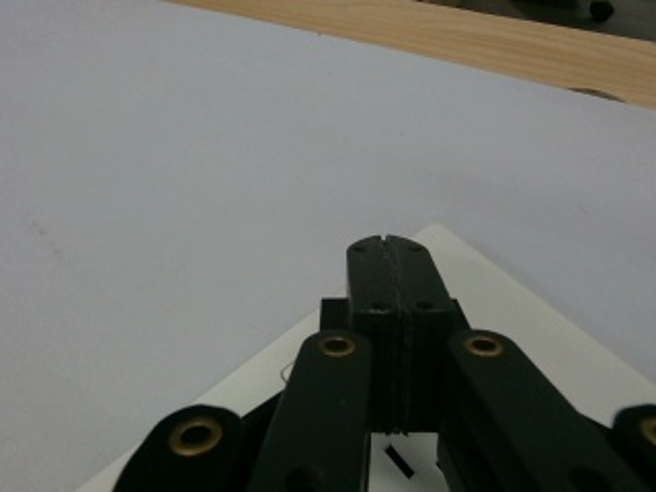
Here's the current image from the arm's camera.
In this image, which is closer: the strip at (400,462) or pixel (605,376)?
the strip at (400,462)
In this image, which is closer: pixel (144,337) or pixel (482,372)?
pixel (482,372)
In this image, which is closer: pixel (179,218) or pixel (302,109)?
pixel (179,218)
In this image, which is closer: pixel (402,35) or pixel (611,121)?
pixel (611,121)
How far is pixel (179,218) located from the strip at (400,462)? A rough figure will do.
0.13 m
